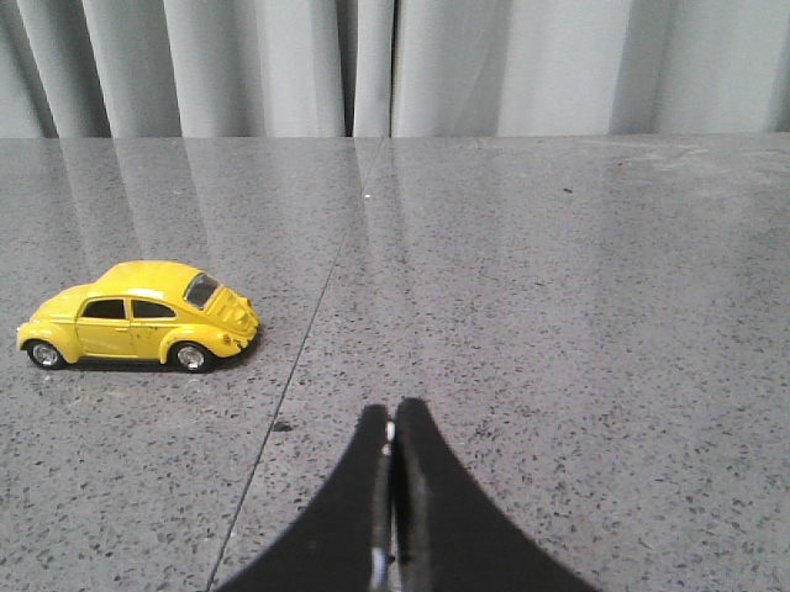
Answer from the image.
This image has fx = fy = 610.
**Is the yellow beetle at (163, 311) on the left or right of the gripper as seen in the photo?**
The yellow beetle at (163, 311)? left.

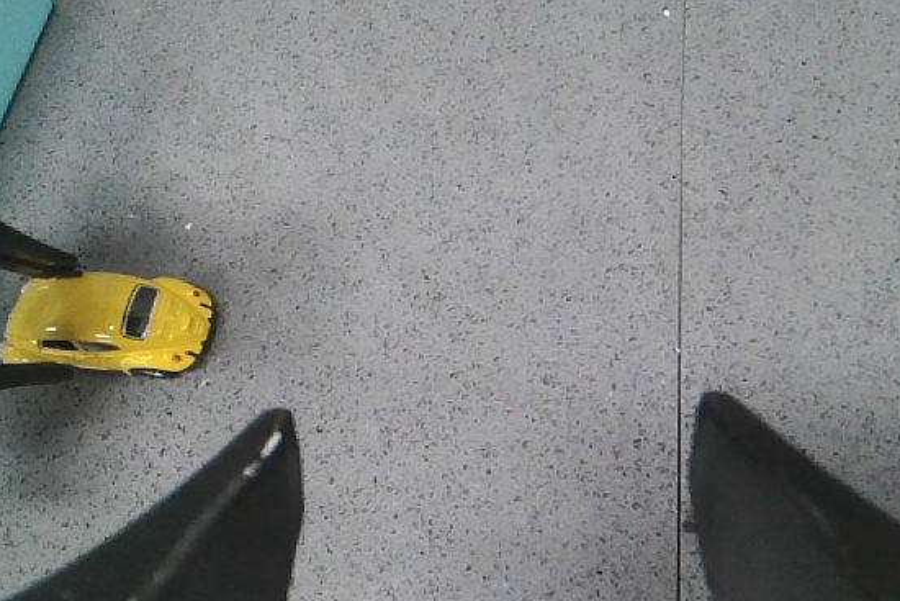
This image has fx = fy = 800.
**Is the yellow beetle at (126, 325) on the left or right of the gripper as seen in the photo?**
The yellow beetle at (126, 325)? left.

